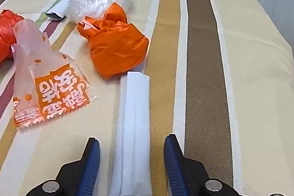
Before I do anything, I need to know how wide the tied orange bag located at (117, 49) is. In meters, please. Looks like 0.036m.
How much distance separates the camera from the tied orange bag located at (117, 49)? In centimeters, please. 14.3cm, roughly.
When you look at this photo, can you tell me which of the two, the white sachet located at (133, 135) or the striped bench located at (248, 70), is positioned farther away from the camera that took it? Probably the striped bench.
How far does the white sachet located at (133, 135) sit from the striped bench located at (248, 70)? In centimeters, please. It comes to 11.2cm.
